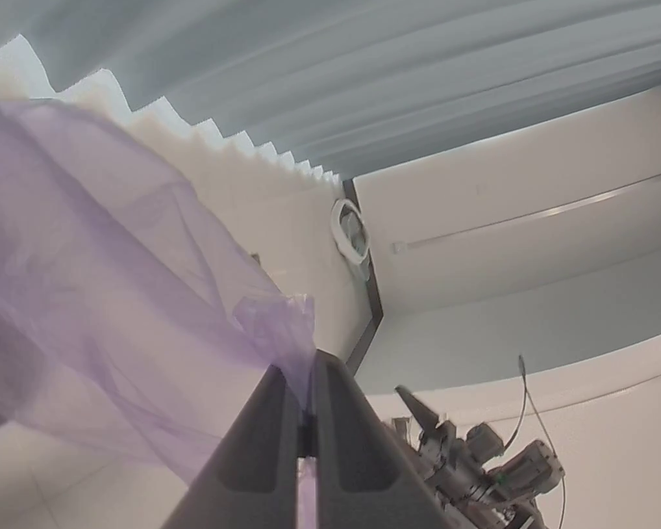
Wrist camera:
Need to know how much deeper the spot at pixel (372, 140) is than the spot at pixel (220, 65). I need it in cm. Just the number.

84.7

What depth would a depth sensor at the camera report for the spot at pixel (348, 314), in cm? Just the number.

200.9

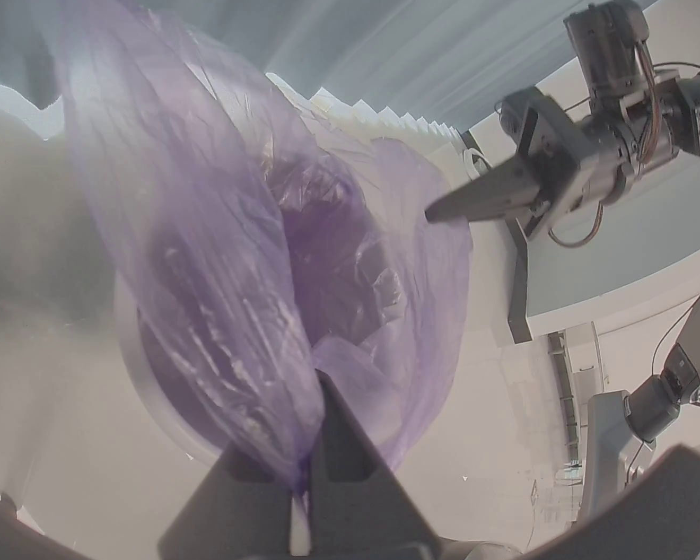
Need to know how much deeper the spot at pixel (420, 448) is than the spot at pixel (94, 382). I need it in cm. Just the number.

39.7

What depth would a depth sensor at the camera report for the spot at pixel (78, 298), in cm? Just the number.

22.6

